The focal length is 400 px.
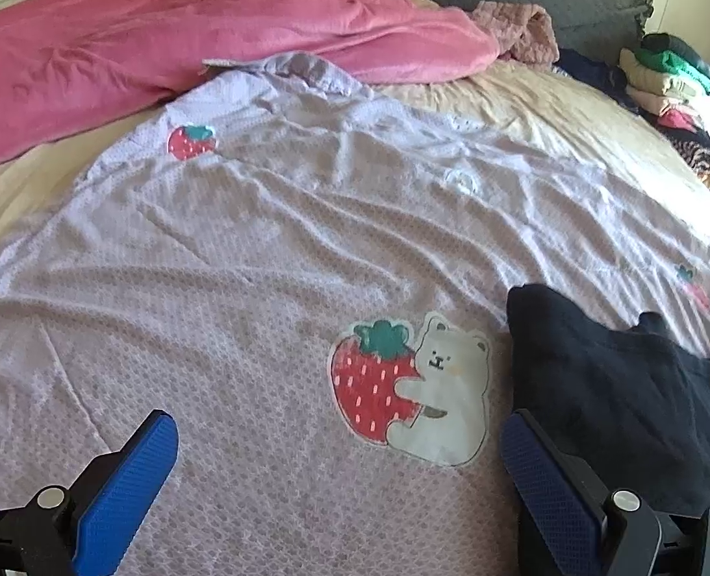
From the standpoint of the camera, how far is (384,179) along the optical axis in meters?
0.335

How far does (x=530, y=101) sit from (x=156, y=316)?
91.2 centimetres

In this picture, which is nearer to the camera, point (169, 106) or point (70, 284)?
point (70, 284)

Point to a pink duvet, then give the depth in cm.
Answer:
[110,55], 42.0 cm

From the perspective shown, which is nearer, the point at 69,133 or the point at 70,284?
the point at 70,284

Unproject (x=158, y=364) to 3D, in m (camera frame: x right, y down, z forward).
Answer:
(-0.101, 0.039, 0.187)

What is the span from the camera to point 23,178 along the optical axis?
1.039 ft

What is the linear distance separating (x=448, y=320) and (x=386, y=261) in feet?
0.197

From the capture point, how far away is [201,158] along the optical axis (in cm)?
34.5

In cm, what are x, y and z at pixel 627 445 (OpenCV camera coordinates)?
(15.1, 8.4, 17.0)

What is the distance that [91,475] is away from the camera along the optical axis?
69mm

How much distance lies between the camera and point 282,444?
0.173m

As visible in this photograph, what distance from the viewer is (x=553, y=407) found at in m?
0.185

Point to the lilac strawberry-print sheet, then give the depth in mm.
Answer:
(240, 296), 227 mm

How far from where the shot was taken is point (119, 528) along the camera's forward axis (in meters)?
0.066

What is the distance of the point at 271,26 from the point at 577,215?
1.678 ft

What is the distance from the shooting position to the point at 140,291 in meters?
0.217

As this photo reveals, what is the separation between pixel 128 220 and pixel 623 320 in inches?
15.79
